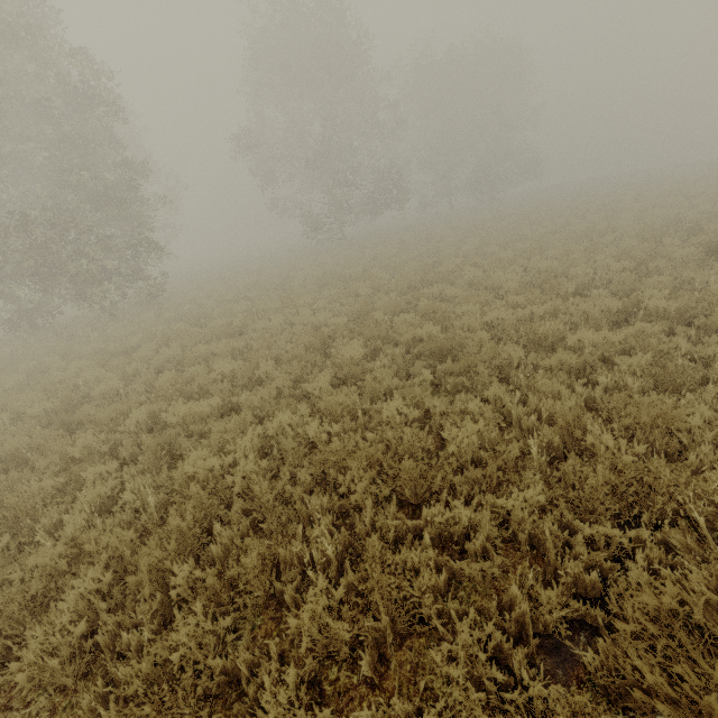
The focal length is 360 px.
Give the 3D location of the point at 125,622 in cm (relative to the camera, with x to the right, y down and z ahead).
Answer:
(-220, 247, 338)

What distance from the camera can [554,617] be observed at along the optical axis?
2.75 m

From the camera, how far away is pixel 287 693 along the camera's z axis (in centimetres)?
258

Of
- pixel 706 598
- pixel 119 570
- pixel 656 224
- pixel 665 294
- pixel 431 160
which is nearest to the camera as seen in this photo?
pixel 706 598

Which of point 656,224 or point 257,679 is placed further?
point 656,224

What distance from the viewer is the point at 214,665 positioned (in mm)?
2932

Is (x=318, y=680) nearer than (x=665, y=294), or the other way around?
(x=318, y=680)

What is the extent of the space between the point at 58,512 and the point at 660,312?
35.5 ft

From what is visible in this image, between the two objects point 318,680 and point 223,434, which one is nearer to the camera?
point 318,680

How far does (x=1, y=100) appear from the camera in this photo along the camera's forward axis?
14398 mm

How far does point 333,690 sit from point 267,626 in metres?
0.86

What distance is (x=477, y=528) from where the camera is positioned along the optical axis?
3.68 metres

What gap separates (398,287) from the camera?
12547 mm

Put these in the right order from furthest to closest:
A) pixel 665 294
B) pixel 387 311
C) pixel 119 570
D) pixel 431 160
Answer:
pixel 431 160 > pixel 387 311 > pixel 665 294 > pixel 119 570

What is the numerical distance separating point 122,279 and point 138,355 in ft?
35.8

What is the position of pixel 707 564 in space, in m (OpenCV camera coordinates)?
(2.69, 1.59, 2.77)

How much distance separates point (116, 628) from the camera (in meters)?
3.40

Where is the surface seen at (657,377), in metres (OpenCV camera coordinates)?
(4.31, 0.27, 5.18)

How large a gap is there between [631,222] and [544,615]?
60.4 feet

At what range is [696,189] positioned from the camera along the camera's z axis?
63.3ft

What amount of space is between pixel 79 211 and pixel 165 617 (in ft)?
62.2

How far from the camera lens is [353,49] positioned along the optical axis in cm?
2727

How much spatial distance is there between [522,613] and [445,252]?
55.1 ft
